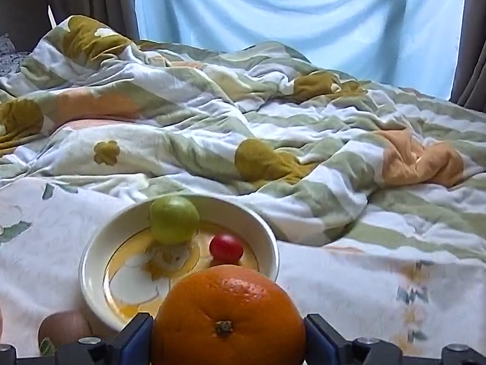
Making a collage where they overlap and the real depth order is kept, which of the kiwi or the orange seen at <227, 331> goes behind? Return JSON. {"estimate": "the kiwi"}
Were the two exactly the same model, which would appear bigger in this gripper's view, the orange seen at <227, 331> or the green apple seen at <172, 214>? Return JSON. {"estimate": "the orange"}
Turn the image a quarter turn counterclockwise. Which of the kiwi or the green apple would then be further left? Return JSON. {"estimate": "the green apple"}
Reading the picture upward from its lower edge, which comes last, the kiwi or the green apple? Return JSON. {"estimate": "the green apple"}
Which edge should a side-to-side scan start from, left or right, if the kiwi is meant to come ahead of the orange seen at <227, 331>? Return JSON. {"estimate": "left"}
To tow the kiwi closer to the centre of the photo, which side of it should the rope be tied to, right or left? Return JSON. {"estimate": "right"}
